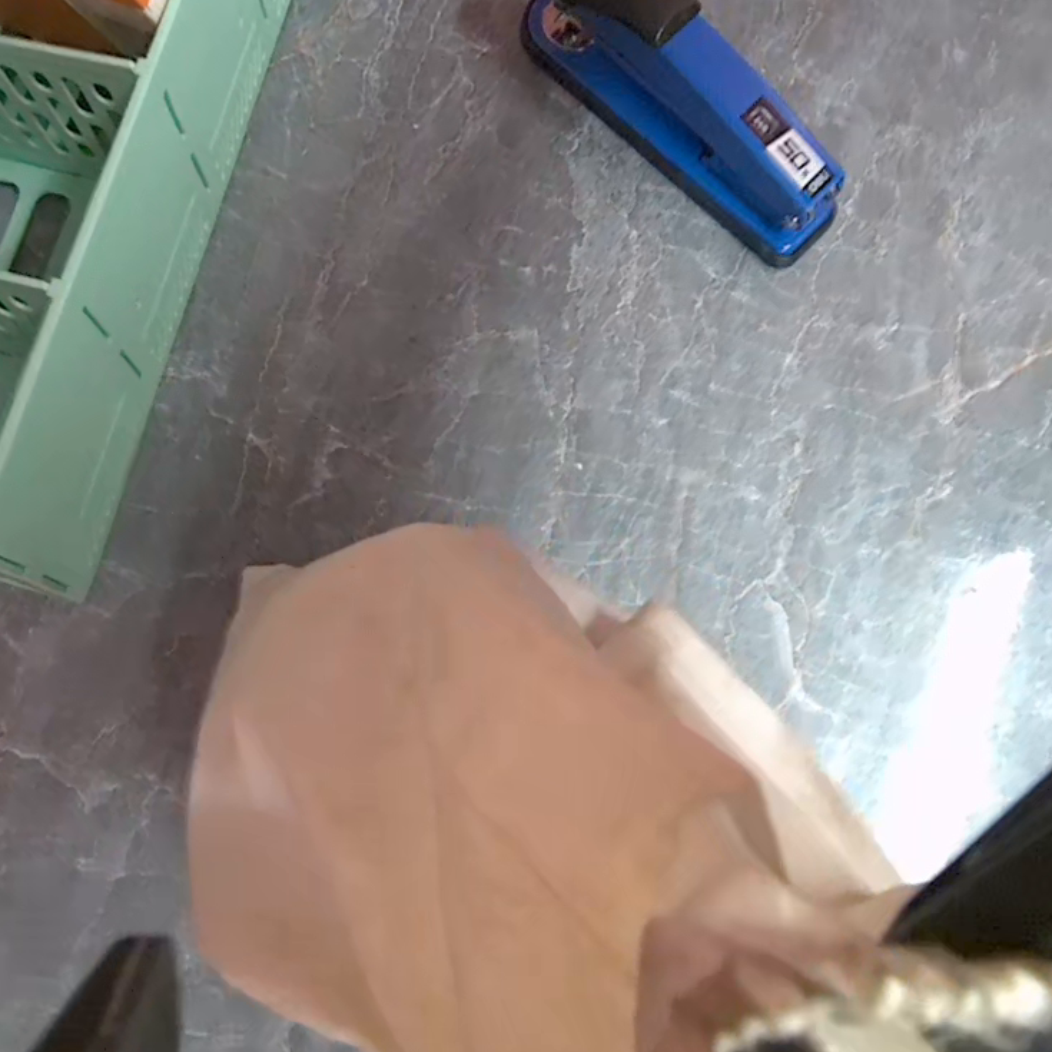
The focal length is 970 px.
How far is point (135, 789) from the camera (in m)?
0.348
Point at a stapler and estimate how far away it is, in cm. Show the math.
Location: (621, 35)
Opposite edges: (629, 142), (725, 39)
Size in pixels = √((725 − 629)² + (142 − 39)²) = 141 px
True size ≈ 5.4 cm
Distance from the camera = focal length × true size / size in pixels = 970 × 5.4 / 141 = 37.1 cm
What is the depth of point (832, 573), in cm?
35.7
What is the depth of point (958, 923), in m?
0.093
